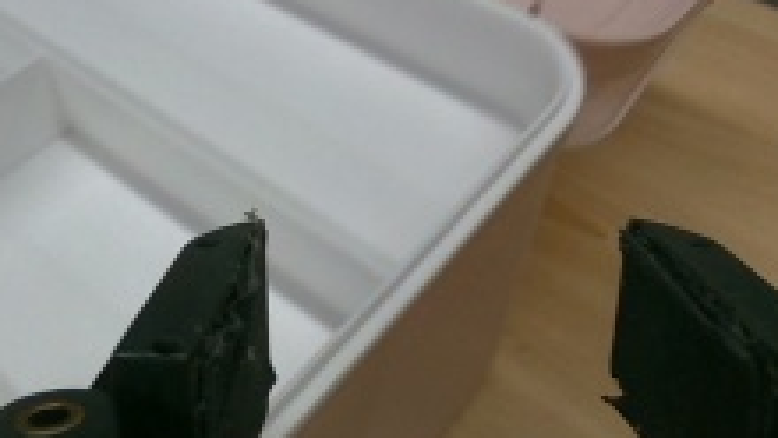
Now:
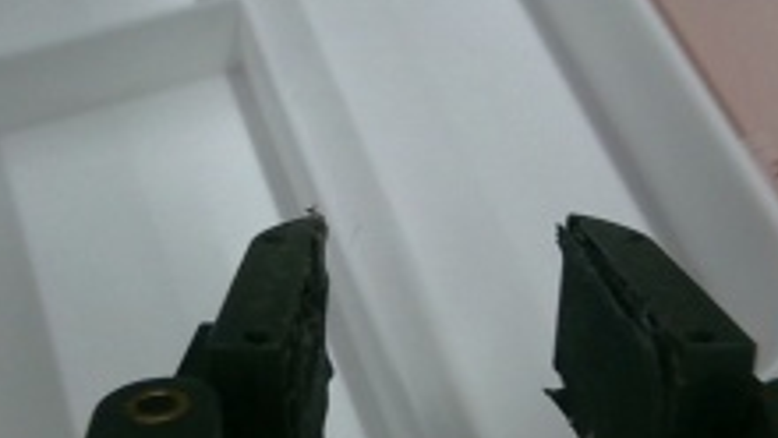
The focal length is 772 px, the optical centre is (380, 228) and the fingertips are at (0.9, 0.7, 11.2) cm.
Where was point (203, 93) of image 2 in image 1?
[52, 159]
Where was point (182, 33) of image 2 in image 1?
[0, 109]
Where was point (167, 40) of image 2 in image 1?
out of view
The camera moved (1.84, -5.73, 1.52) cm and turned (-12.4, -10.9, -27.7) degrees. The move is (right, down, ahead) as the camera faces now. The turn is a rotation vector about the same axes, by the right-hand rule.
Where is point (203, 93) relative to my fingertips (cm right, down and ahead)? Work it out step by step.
Match in image 1: (52, 159)
Lens distortion: small
Without the rotation = (52, 159) rotated by (12.4, 10.9, 27.7) degrees = (303, -115)
Shift in y = -115 − 93 = -208 px
Pixels from centre = -115 − 228 = -343 px
Depth = (focal length × move down − pixels from centre × move ahead) / shift = (772 × (-5.73) − (-343) × 1.52) / (-208) = (-4423.56 − (-521.36)) / (-208) = -3902.2 / (-208) = 18.8 cm
Right of the camera = (x − centre x) × depth / focal length = (203 − 380) × 18.8 / 772 = -4.3 cm
Down from the camera = (y − centre y) × depth / focal length = (93 − 228) × 18.8 / 772 = -3.3 cm
From the fingertips = (right, down, depth) − fingertips = (-4.3, -3.3, 18.8) − (0.9, 0.7, 11.2) = (-5.2, -4.0, 7.6) cm
Between the fingers? no
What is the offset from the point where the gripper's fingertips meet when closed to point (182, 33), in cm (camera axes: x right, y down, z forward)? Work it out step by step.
Match in image 1: (0, 109)
Lens distortion: small
Without the rotation = (0, 109) rotated by (12.4, 10.9, 27.7) degrees = (279, -187)
Shift in y = -187 − 33 = -220 px
Pixels from centre = -187 − 228 = -415 px
Depth = (focal length × move down − pixels from centre × move ahead) / shift = (772 × (-5.73) − (-415) × 1.52) / (-220) = (-4423.56 − (-630.8)) / (-220) = -3792.76 / (-220) = 17.2 cm
Right of the camera = (x − centre x) × depth / focal length = (182 − 380) × 17.2 / 772 = -4.4 cm
Down from the camera = (y − centre y) × depth / focal length = (33 − 228) × 17.2 / 772 = -4.3 cm
From the fingertips = (right, down, depth) − fingertips = (-4.4, -4.3, 17.2) − (0.9, 0.7, 11.2) = (-5.3, -5.0, 6.0) cm
Between the fingers? no
